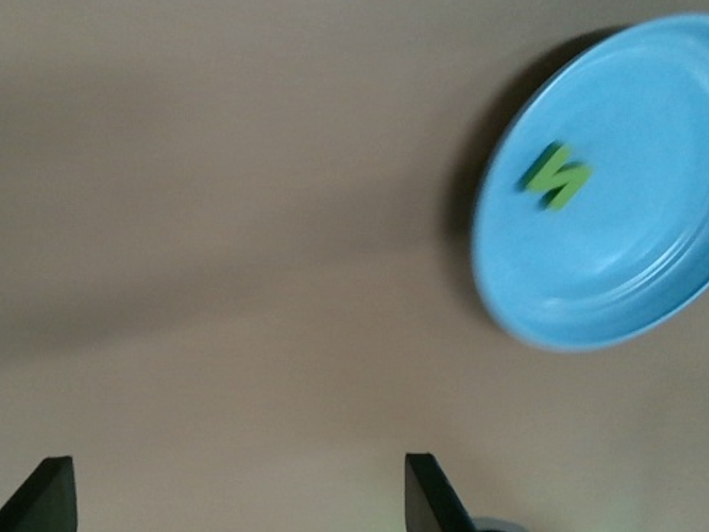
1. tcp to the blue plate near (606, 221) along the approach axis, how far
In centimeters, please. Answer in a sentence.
The approach depth from the fingertips to the blue plate near (606, 221) is about 18.5 cm.
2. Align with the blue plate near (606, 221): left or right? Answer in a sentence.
Compared with the jaws, the blue plate near (606, 221) is off to the right.
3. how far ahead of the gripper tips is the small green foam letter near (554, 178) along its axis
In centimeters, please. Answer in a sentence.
For the fingertips to be even with the small green foam letter near (554, 178), the arm must advance 15.9 cm.
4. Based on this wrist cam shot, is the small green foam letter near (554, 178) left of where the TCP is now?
No
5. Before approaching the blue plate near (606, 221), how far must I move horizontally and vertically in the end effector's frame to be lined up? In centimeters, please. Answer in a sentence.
In the gripper's frame, pointing the fingers straight at the blue plate near (606, 221) calls for a shift of 21.6 cm to the right and 6.3 cm up.
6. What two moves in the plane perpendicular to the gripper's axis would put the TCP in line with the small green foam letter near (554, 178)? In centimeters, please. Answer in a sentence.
To center the small green foam letter near (554, 178) on the tool axis, the gripper moves 16.9 cm to the right and 8.8 cm up.
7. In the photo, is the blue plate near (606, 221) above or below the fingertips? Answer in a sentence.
The blue plate near (606, 221) appears above the fingertips in the photo.
